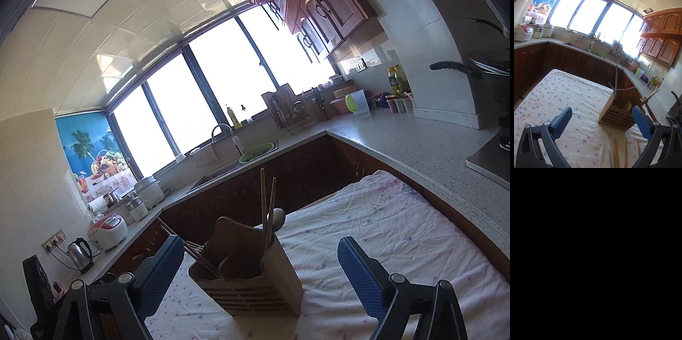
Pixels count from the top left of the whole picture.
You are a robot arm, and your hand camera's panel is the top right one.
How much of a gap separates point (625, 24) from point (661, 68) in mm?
1356

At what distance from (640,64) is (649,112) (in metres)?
1.53

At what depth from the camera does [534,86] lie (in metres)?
1.11

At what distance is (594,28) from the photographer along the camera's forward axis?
1.55 meters

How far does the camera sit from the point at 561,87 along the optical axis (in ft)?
1.27

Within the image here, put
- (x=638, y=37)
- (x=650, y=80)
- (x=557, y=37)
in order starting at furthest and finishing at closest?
(x=638, y=37) > (x=557, y=37) > (x=650, y=80)

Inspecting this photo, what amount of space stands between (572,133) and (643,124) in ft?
0.77

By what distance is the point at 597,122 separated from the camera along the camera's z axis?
305mm

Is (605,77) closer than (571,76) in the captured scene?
No

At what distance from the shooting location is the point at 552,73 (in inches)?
17.72

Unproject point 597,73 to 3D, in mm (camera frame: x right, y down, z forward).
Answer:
(-17, -178, 1346)

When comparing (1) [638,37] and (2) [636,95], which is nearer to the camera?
(2) [636,95]

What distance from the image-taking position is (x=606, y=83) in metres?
1.44

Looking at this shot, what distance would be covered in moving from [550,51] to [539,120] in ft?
4.24

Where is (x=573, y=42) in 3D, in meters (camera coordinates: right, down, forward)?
(-0.544, -0.917, 1.522)

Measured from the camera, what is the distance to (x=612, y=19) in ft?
4.75

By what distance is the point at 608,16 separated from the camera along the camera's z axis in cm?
140.0
